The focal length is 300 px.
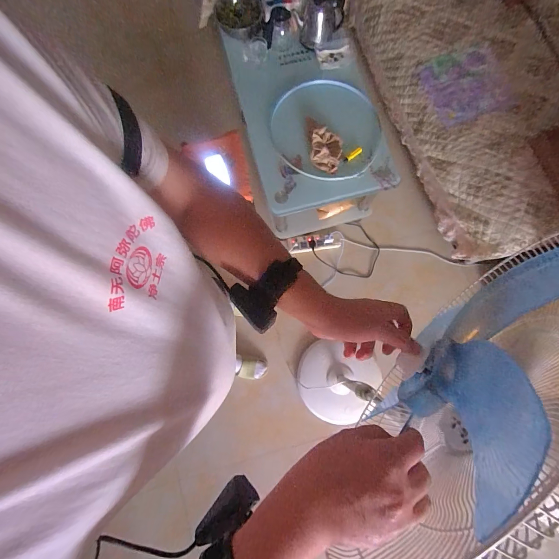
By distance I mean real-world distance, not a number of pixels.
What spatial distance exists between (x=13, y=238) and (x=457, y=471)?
421 millimetres

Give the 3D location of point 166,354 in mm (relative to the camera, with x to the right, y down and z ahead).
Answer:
(-113, 76, 296)

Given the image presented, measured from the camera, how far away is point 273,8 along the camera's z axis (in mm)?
1259

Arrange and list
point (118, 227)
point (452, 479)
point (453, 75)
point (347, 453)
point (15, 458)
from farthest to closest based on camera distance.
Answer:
point (453, 75) → point (452, 479) → point (347, 453) → point (118, 227) → point (15, 458)

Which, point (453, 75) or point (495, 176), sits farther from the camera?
point (453, 75)

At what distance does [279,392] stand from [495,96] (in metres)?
1.696

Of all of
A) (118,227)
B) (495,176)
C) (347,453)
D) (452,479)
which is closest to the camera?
(118,227)

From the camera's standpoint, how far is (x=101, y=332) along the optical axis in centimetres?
22.7

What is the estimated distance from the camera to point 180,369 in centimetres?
31.6

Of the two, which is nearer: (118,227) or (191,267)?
(118,227)

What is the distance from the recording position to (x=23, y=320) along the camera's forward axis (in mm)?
177

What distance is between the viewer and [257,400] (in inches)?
57.00

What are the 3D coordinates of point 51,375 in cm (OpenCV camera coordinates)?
(-15.0, 6.3, 19.5)

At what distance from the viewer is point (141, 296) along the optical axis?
0.256 m

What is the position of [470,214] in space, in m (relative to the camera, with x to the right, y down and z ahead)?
(0.832, -0.284, 1.286)

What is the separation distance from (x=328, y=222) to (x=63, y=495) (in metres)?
1.357

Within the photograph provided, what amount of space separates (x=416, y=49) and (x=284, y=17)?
2.369 ft

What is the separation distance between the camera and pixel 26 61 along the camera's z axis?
0.552 ft

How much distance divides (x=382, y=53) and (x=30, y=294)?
79.27 inches

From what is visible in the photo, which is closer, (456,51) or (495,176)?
(495,176)

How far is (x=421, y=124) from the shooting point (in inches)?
55.68

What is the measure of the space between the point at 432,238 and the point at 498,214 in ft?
1.211

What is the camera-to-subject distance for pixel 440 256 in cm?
149.9
